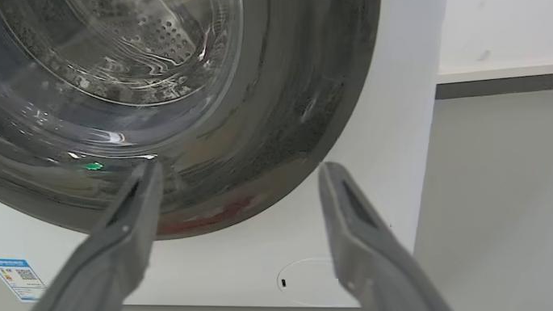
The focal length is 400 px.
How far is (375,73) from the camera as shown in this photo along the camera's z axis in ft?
1.091

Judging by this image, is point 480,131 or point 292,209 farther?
point 480,131

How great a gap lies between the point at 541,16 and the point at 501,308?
22.76 inches

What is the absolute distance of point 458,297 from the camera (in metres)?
0.579

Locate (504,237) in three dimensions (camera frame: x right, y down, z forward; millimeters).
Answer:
(350, 126, 650)

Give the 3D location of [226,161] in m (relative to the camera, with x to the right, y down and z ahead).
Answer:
(-0.048, 0.006, 0.378)

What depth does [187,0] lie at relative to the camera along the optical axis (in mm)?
353

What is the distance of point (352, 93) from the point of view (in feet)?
0.976

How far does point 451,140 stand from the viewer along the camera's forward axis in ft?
2.803

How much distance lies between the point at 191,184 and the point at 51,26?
21.8 cm

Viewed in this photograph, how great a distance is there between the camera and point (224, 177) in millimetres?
384

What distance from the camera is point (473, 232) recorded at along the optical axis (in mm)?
666

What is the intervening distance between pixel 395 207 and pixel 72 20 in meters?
0.381

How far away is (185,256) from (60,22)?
1.055 ft

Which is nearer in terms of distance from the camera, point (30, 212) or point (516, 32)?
point (30, 212)

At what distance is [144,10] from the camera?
36.8 centimetres

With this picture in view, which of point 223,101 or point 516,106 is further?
point 516,106

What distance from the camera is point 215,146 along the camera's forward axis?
1.239 feet

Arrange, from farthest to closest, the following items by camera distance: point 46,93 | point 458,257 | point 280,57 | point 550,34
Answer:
1. point 550,34
2. point 458,257
3. point 46,93
4. point 280,57

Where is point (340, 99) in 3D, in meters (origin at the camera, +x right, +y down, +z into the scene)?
(0.047, -0.042, 0.303)

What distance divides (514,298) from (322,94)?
0.458 meters

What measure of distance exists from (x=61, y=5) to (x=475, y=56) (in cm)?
81.0

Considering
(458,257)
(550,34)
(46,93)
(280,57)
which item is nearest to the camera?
(280,57)
